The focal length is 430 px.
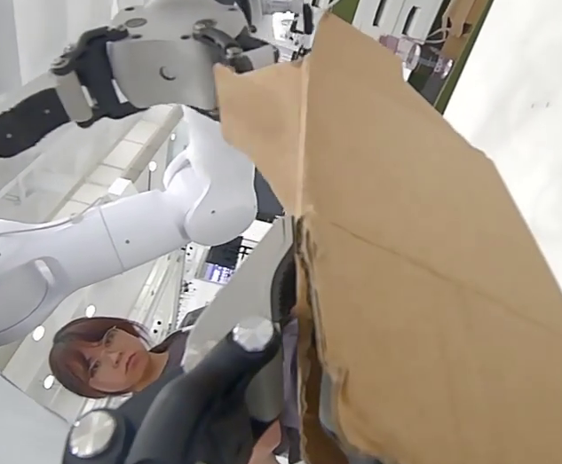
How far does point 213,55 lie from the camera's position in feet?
0.66

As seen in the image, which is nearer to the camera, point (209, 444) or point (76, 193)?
point (209, 444)

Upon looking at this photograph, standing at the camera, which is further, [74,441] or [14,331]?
[14,331]

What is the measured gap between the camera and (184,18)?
0.22 metres

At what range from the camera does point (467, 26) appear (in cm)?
87.0

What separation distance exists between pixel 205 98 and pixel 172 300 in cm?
602.8

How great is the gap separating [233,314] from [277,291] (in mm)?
11

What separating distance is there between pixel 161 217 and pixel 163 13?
314mm

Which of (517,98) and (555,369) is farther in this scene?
(517,98)

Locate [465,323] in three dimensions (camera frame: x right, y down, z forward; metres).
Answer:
(0.036, 0.018, 0.080)

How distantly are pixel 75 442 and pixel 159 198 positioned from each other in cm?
46.6

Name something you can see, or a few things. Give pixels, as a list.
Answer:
- panel (422, 297)

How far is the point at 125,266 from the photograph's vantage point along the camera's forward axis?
20.32 inches

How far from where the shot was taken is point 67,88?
0.20 meters

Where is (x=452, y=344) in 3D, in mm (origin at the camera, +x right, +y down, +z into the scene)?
(31, 21, 76)

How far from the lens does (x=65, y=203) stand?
582.2 centimetres

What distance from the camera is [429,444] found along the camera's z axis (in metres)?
0.06

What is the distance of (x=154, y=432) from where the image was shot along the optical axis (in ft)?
0.22
